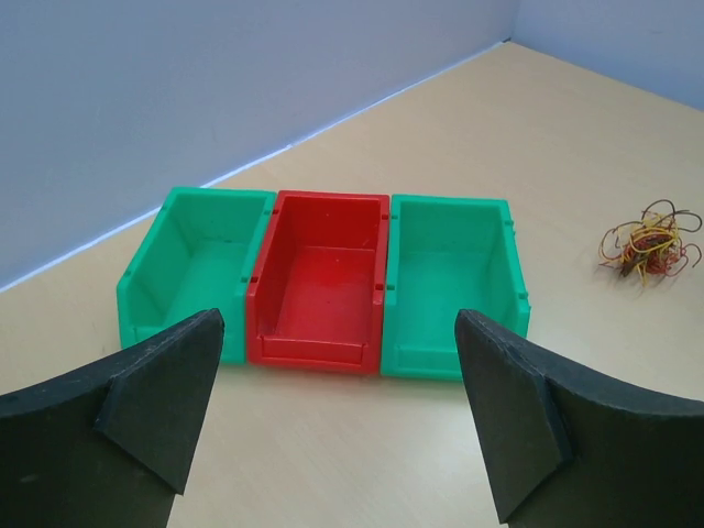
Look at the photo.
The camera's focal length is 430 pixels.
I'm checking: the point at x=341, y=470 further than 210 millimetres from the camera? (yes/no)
yes
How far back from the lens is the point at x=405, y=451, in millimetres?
361 millimetres, roughly.
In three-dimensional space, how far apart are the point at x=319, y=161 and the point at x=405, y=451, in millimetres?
roughly 420 millimetres
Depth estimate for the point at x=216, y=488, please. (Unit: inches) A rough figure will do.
The depth is 14 inches.
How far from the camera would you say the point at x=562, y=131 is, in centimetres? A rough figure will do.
Looks like 66 centimetres.
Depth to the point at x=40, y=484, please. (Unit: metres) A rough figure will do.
Approximately 0.07 metres.
